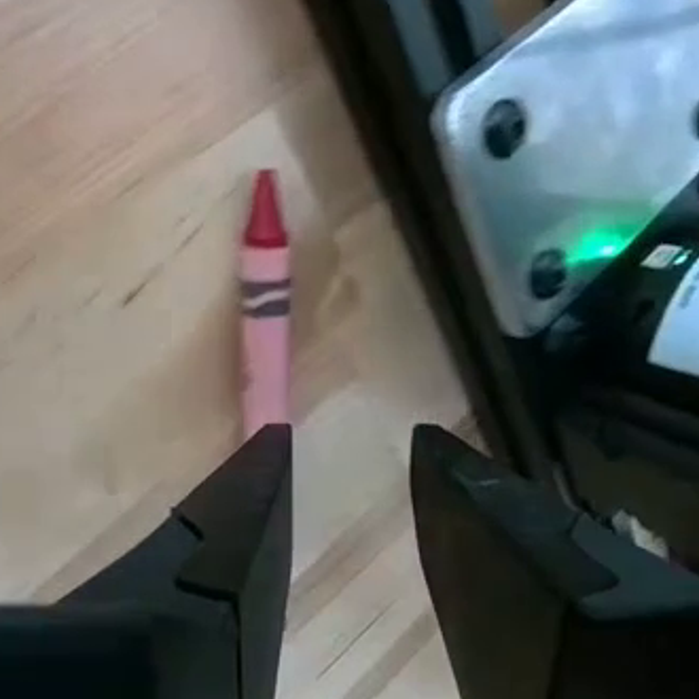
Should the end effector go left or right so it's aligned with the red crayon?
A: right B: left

B

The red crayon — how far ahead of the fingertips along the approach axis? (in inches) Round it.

1 in

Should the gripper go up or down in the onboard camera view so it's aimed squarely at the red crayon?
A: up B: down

A

